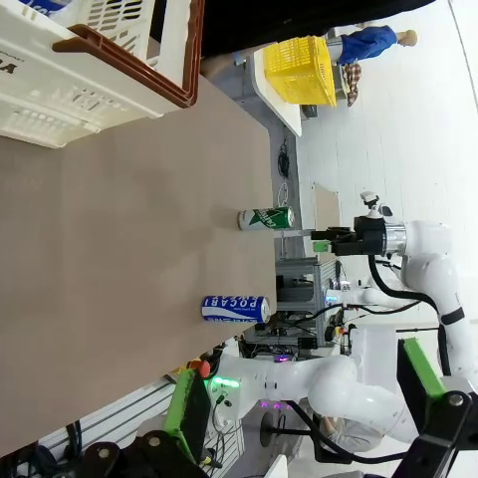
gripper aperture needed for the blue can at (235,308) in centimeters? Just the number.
5.1
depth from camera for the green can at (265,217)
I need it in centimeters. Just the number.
86.7
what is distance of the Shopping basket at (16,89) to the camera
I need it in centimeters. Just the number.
21.7
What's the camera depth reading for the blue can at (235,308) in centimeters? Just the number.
68.5
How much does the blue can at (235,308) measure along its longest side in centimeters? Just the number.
13.7
